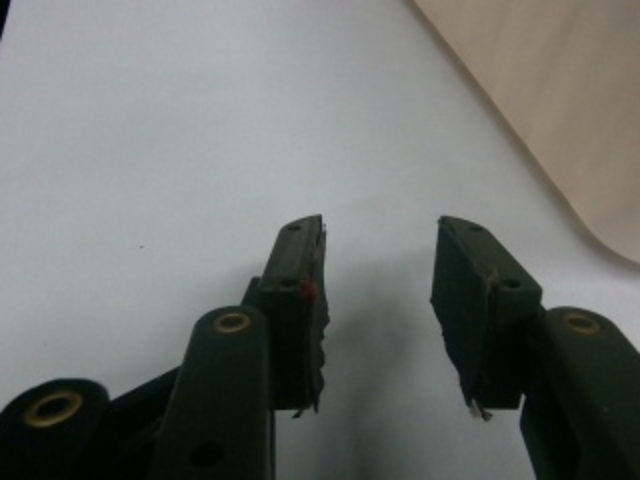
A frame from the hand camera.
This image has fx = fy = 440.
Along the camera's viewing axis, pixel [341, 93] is 7 in out.
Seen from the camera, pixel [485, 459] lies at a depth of 4 in.
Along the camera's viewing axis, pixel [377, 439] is 4 in out.
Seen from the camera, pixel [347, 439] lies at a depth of 4 in.
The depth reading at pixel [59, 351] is 5 in.
